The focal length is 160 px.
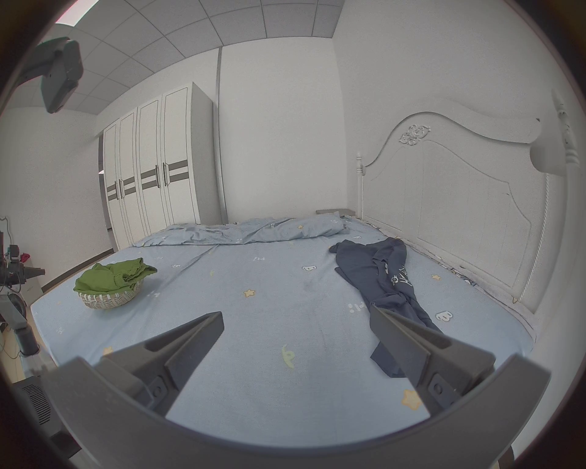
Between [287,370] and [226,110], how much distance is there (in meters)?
2.369

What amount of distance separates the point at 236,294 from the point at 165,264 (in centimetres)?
50.0

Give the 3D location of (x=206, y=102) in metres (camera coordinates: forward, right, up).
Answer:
(1.377, -1.008, 1.553)

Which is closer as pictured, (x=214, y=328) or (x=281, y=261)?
(x=214, y=328)

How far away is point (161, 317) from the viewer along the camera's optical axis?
322 millimetres

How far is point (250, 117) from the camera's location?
1.614 m

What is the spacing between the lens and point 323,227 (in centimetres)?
93.7

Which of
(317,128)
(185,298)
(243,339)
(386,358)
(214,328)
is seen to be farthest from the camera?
(317,128)

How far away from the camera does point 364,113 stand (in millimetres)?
1039

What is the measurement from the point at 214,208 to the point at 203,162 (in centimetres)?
54.0

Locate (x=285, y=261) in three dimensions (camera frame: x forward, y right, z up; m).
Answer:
(0.643, -0.030, -0.107)

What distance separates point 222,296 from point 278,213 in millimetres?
1584

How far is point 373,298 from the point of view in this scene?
14.14 inches

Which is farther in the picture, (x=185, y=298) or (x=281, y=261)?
(x=281, y=261)

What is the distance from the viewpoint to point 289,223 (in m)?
1.003

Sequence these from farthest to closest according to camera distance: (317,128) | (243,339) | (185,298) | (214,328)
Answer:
(317,128)
(185,298)
(243,339)
(214,328)

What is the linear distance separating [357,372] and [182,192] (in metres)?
1.796

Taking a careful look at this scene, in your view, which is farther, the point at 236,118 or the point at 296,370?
the point at 236,118

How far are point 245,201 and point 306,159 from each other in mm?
902

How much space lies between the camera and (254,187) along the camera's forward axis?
1862 millimetres

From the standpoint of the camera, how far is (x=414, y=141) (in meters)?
0.577

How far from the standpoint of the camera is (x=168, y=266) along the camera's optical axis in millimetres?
623

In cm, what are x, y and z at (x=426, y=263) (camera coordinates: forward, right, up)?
(50.4, 53.1, -11.3)
